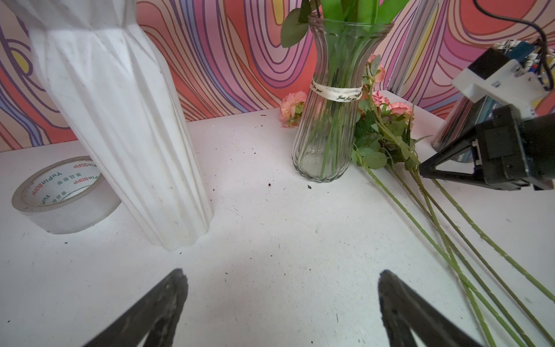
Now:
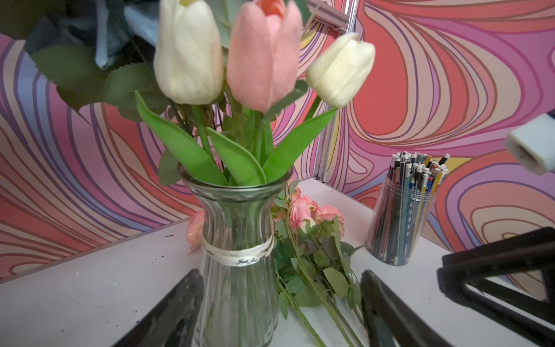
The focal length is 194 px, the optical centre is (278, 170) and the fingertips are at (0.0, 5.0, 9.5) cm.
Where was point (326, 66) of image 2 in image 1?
out of view
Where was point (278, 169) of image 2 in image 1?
[390, 11]
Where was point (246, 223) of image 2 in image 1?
[349, 65]
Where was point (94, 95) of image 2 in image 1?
out of view
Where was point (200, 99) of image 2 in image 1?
out of view
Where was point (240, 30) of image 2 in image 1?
out of view
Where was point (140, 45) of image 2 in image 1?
out of view
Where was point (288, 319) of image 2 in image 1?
[355, 171]
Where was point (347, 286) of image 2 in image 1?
[408, 155]
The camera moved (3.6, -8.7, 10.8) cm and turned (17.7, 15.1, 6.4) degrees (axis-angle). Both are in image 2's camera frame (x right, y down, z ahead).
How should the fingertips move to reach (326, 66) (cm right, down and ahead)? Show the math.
Same point in image 1: out of view, so can't triangulate
Estimated depth: about 12.2 cm
Right of the camera: about 3.0 cm
Down from the camera: about -6.1 cm
Offset = (right, down, depth) - fingertips = (3.0, -6.1, 12.2) - (0.0, 5.0, 9.5) = (3.0, -11.1, 2.7) cm
Between the fingers? no
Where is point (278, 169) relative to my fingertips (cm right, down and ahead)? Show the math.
Same point in image 1: (390, 11)
Lens distortion: small, but non-square pixels can throw off triangulation
Estimated depth: about 15.4 cm
Right of the camera = (x - centre x) * depth / focal length = (278 - 278) * 15.4 / 194 = 0.0 cm
Down from the camera = (y - centre y) * depth / focal length = (169 - 170) * 15.4 / 194 = -0.1 cm
Offset = (right, down, depth) - fingertips = (0.0, -0.1, 15.4) - (0.0, 5.0, 9.5) = (0.0, -5.1, 5.9) cm
Between the fingers? no
